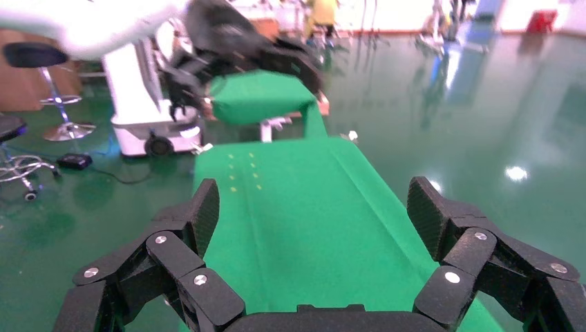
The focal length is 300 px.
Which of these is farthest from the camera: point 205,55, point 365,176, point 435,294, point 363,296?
point 365,176

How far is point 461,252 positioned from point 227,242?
66.1cm

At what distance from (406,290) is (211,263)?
0.407 meters

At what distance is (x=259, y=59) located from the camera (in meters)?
0.317

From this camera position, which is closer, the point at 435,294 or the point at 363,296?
the point at 435,294

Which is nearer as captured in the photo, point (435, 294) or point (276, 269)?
point (435, 294)

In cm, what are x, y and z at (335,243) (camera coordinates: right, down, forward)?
(9.3, 17.1, 69.5)

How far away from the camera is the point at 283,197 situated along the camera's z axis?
0.834 m

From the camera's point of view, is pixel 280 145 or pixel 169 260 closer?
pixel 169 260

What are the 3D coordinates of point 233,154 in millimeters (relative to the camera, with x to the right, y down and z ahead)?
(-207, -50, 1022)

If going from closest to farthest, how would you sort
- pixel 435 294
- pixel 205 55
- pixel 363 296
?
pixel 435 294, pixel 205 55, pixel 363 296

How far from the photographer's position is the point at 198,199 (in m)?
0.125

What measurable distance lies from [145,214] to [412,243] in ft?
4.832

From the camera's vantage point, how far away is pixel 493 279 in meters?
0.097

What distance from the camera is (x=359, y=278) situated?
2.036 ft

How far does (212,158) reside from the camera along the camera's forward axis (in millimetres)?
1009

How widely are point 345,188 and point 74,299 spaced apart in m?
0.813

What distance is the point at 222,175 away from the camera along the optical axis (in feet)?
3.040

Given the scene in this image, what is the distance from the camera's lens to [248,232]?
28.64 inches

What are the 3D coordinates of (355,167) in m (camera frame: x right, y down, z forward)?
(0.191, -0.007, 0.954)

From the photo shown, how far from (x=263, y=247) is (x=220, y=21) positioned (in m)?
0.497

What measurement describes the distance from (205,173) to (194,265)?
886 millimetres

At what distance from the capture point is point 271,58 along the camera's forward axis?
0.306 m
